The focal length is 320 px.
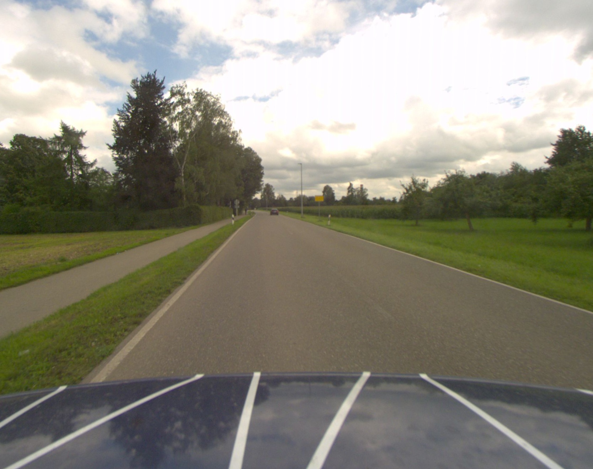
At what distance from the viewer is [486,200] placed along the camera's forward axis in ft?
85.2

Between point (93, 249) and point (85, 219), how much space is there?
25485mm

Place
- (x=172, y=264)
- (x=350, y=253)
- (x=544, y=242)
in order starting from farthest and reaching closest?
(x=544, y=242) → (x=350, y=253) → (x=172, y=264)

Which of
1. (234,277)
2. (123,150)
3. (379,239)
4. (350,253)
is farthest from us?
(123,150)

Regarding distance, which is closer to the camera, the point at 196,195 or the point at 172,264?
the point at 172,264

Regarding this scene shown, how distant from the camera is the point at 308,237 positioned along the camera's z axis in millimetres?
16907

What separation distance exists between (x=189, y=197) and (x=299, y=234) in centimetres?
3428

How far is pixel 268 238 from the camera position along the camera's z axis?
52.6ft

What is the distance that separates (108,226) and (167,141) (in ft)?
49.2

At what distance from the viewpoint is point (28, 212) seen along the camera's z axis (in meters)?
37.9

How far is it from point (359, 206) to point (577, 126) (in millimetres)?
35448

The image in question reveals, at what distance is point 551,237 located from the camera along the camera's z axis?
23.5 m

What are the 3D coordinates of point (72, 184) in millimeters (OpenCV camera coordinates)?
(-31556, -6983, 41465)

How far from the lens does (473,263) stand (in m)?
10.6

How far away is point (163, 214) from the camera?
3773cm

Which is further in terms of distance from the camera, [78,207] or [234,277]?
[78,207]

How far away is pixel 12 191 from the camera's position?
211ft

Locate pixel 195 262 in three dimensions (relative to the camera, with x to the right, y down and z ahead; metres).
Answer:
(-3.07, 0.81, 9.37)

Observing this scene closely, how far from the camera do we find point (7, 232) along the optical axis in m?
38.5

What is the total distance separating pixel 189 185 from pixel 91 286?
33790 mm

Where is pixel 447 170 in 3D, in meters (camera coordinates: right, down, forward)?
(12.33, -5.44, 28.57)

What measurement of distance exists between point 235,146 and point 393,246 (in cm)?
4881

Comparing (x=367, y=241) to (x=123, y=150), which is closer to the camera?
(x=367, y=241)
